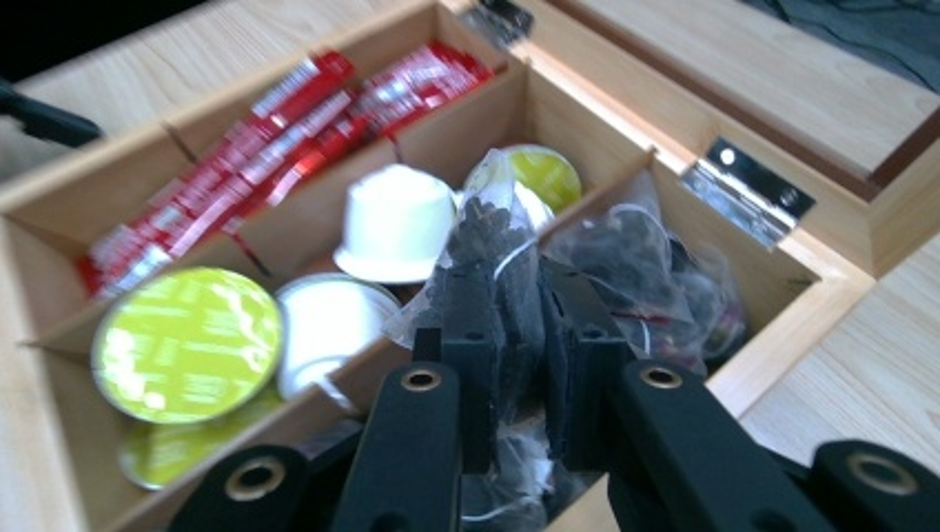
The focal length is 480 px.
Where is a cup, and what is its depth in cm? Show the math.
Location: (400, 200)
Opposite edges: (376, 281), (413, 169)
Span in the image = √((413 − 376)² + (281 − 169)²) = 118 px
Physical span ≈ 4.3 cm
Depth = focal length × physical span ÷ span in the image = 480 × 4.3 ÷ 118 = 17.5 cm
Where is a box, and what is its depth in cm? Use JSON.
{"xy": [593, 105], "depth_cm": 18.9}
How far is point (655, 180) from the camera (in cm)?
17.8
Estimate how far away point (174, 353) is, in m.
0.149
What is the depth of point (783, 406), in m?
0.198
